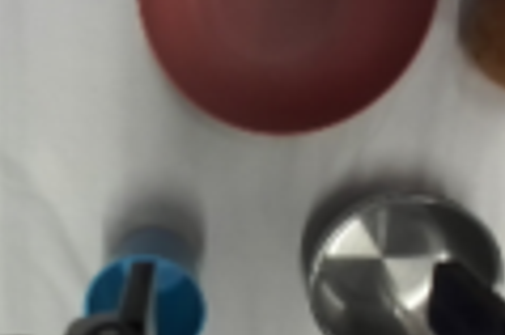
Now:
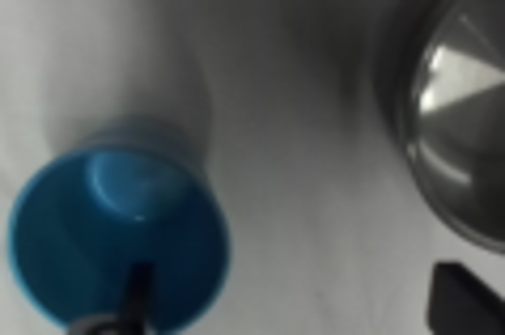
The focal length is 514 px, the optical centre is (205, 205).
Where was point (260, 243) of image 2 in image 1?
[216, 320]
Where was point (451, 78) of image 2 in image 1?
[346, 249]
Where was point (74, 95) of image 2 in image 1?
[127, 207]
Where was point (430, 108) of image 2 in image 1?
[334, 256]
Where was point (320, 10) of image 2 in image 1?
[280, 196]
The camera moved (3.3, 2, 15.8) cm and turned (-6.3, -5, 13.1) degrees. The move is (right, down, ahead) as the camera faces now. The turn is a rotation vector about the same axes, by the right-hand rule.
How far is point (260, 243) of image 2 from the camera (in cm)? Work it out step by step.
In image 1: (216, 320)
Lens distortion: small
Corrected for the turn = (216, 320) rotated by (6.3, 5, -13.1) degrees = (279, 252)
Disparity in x = 279 - 260 = 19 px
Pixels from centre = 279 - 205 = 74 px
Depth = (focal length × move right - pixels from centre × move ahead) / disparity = (514 × 3.3 - 74 × 15.8) / 19 = (1696.2 - 1169.2) / 19 = 527 / 19 = 27.7 cm
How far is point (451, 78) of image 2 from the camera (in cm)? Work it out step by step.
In image 1: (346, 249)
Lens distortion: small
Corrected for the turn = (346, 249) rotated by (6.3, 5, -13.1) degrees = (395, 154)
Disparity in y = 154 - 78 = 76 px
Pixels from centre = 154 - 205 = -51 px
Depth = (focal length × move down - pixels from centre × move ahead) / disparity = (514 × 2 - (-51) × 15.8) / 76 = (1028 - (-805.8)) / 76 = 1833.8 / 76 = 24.1 cm
